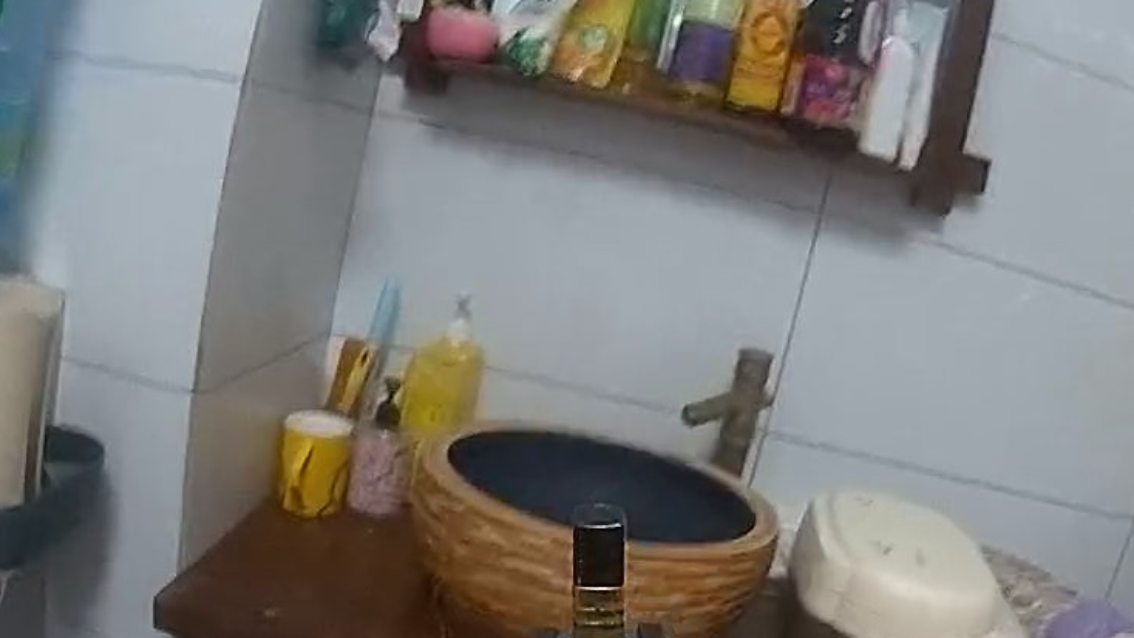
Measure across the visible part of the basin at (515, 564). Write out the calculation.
Real span: about 35.3 cm
Edge pixels: (414, 515), (773, 558)
Apparent span = sqrt((773 - 414)^2 + (558 - 515)^2) = 362 px
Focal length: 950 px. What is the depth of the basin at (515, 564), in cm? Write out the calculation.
Distance = focal length * real span / apparent span = 950 * 35.3 / 362 = 92.6 cm
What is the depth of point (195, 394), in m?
0.855
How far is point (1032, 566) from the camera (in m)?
1.264
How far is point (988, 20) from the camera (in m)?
1.077
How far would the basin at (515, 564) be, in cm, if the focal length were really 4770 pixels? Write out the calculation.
Distance = focal length * real span / apparent span = 4770 * 35.3 / 362 = 465.1 cm
